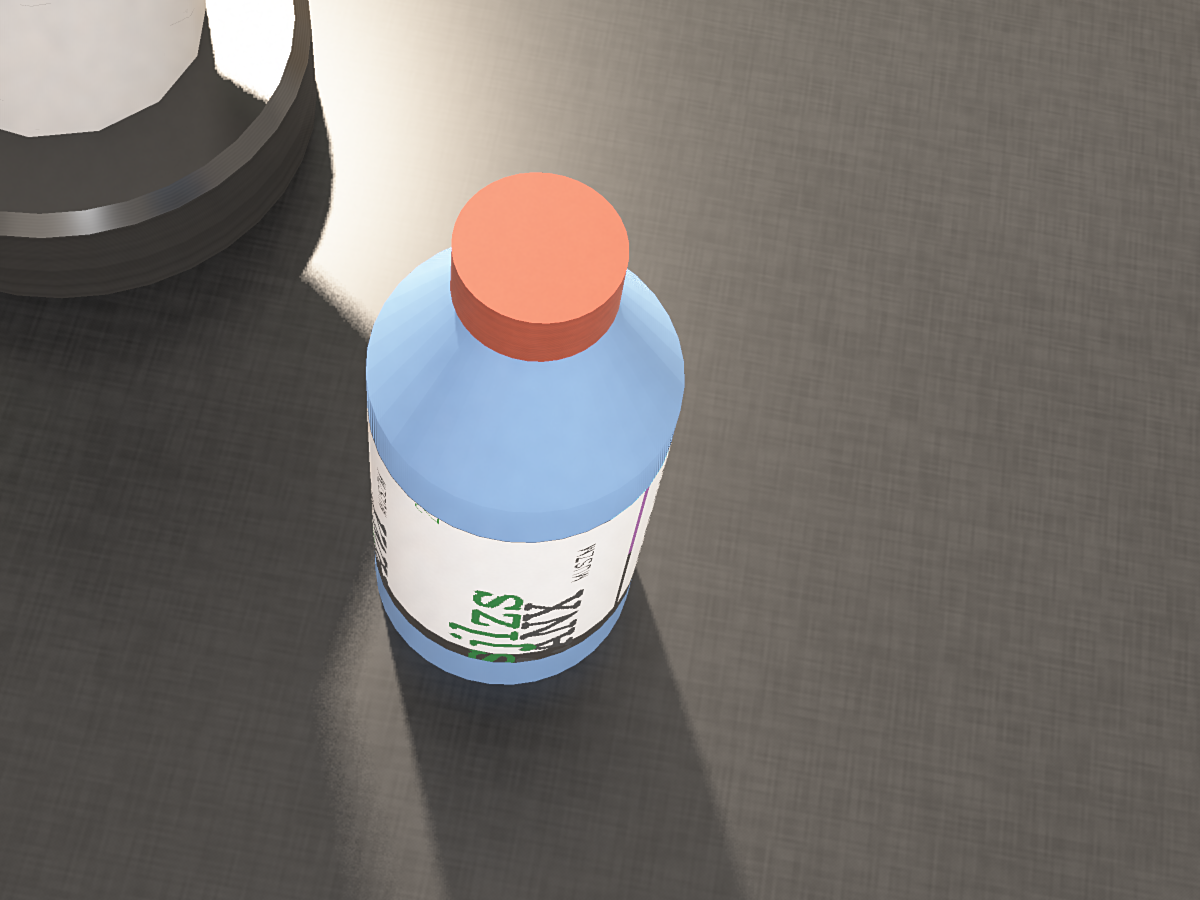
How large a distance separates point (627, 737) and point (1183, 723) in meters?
0.132

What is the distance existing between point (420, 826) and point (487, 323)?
0.142 meters

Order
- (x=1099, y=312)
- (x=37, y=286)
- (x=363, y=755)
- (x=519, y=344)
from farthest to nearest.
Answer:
(x=1099, y=312) > (x=37, y=286) > (x=363, y=755) > (x=519, y=344)

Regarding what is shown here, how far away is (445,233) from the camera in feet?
1.521

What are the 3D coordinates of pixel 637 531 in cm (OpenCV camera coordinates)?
(0.8, 1.7, 36.6)

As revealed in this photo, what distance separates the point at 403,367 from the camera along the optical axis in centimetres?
32.5

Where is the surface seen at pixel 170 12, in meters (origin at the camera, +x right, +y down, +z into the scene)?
(-0.099, -0.101, 0.415)

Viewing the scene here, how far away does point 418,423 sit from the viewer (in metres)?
0.324

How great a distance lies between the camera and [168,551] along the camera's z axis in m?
0.418

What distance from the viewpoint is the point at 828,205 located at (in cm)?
47.9

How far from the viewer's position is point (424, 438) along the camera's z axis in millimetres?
324

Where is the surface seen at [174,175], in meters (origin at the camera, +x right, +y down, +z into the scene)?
(-0.100, -0.065, 0.422)

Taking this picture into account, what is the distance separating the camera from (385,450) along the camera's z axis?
33.6 cm

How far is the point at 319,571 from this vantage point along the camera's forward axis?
0.419 m

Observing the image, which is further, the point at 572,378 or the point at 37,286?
the point at 37,286

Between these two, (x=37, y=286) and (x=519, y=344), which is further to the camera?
(x=37, y=286)

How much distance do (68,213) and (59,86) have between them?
0.029 meters

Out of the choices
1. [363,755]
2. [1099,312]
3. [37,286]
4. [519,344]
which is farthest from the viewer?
[1099,312]

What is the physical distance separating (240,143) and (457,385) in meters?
0.143

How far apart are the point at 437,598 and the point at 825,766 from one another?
3.99 inches

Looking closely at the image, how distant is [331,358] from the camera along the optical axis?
44.4cm

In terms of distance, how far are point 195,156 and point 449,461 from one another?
5.62 inches
